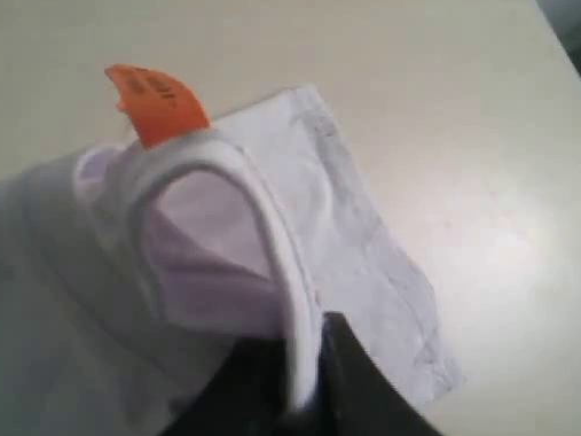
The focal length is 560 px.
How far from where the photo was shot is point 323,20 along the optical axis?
1.815ft

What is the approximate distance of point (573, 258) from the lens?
605 mm

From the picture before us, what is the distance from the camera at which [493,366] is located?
1.575ft

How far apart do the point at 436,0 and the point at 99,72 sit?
1.464ft

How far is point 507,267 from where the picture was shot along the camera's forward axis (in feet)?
1.78

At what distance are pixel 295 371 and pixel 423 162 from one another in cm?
47.3

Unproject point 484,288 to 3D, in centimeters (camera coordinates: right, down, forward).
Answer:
(17.5, 6.4, 51.3)

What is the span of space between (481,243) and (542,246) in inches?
3.67

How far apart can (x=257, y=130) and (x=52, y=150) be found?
0.516 feet

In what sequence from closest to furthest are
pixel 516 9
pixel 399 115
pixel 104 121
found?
pixel 104 121
pixel 399 115
pixel 516 9

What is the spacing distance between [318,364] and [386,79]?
0.51 metres

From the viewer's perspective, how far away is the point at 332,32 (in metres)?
0.55

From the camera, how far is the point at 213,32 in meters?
0.47

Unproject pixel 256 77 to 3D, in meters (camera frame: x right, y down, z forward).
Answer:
(-0.029, -0.119, 0.476)

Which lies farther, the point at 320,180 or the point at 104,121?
the point at 320,180

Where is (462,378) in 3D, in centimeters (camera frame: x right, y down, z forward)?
(13.8, 12.8, 45.7)

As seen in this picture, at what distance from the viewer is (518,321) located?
0.52 meters

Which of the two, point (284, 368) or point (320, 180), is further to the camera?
point (320, 180)

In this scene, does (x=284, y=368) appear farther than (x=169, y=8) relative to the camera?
No

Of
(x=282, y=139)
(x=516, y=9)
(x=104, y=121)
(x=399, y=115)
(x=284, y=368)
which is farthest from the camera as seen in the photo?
(x=516, y=9)

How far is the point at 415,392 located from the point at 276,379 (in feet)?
1.20

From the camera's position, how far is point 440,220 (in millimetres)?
521

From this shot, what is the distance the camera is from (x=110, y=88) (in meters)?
0.40
